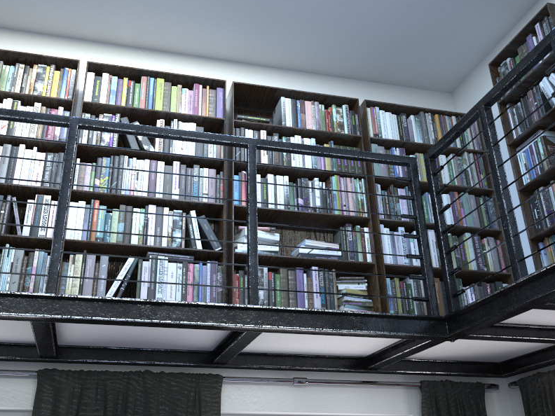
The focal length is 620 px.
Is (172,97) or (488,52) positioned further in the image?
(488,52)

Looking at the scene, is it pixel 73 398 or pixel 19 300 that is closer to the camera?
pixel 19 300

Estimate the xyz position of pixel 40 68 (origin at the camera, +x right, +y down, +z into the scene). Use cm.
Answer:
(-139, -82, 356)

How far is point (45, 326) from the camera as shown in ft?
8.38

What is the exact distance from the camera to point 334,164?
388 cm

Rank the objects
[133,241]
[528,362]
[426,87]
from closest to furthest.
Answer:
[133,241], [528,362], [426,87]

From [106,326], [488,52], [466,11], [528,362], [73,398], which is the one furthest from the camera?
[488,52]

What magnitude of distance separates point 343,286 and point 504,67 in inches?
63.5

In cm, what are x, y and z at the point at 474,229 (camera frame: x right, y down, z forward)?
(124, 13, 397)

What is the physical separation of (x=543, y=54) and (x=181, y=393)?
7.59 ft

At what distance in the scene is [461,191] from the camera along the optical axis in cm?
413

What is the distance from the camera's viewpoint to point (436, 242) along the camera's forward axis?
3869mm

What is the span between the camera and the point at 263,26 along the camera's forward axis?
3996mm

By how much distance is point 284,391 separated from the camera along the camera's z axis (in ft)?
11.5

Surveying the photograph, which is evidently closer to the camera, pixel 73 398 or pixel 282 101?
pixel 73 398

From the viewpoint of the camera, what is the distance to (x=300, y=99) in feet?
13.4

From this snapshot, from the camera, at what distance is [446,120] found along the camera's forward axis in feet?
14.1

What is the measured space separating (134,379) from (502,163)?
2.06 metres

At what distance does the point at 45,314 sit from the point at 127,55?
2.24 meters

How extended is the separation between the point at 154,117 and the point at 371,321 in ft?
5.94

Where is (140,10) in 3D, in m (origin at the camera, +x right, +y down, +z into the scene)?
(-0.86, -1.24, 3.81)

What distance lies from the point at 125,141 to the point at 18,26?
3.73 feet

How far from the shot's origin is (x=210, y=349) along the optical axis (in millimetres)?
3345
